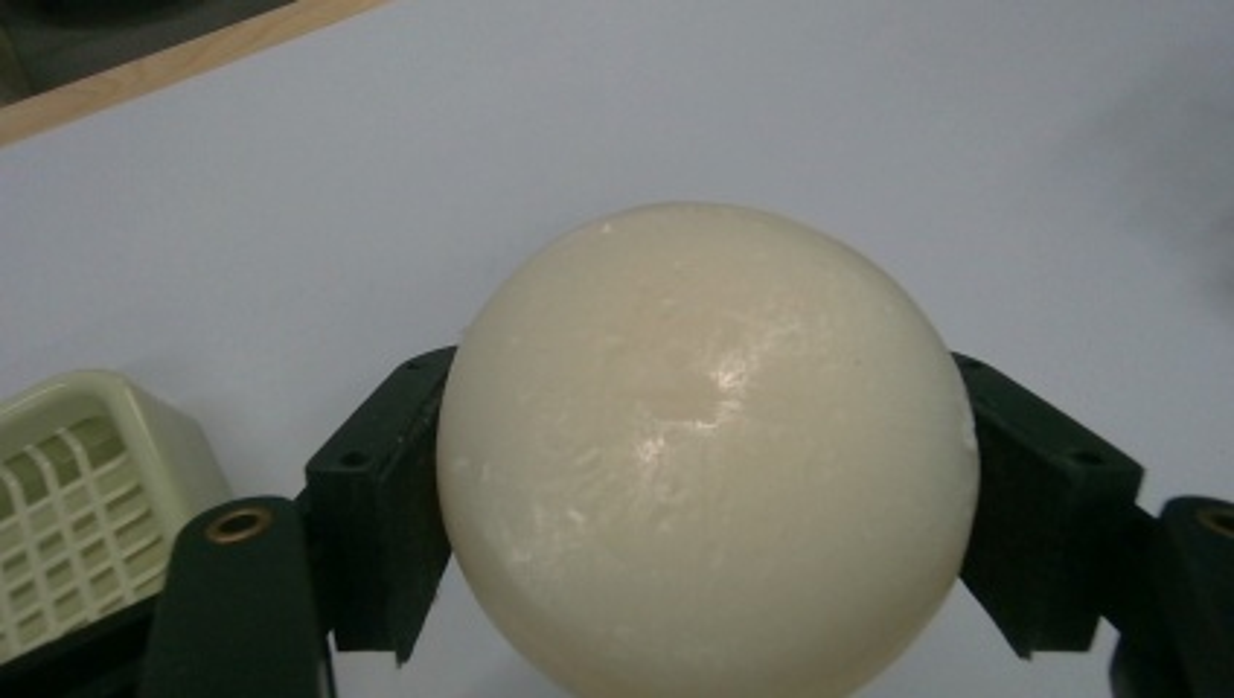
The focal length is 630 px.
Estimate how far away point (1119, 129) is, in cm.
28.1
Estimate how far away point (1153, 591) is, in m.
0.061
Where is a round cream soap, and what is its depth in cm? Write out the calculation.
Position in the image: (708, 449)
Endpoints: (440, 450), (973, 450)
Apparent size = 973 - 440 = 533 px
Physical size ≈ 6.2 cm
Depth = focal length × physical size / apparent size = 630 × 6.2 / 533 = 7.3 cm
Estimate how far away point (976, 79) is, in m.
0.300
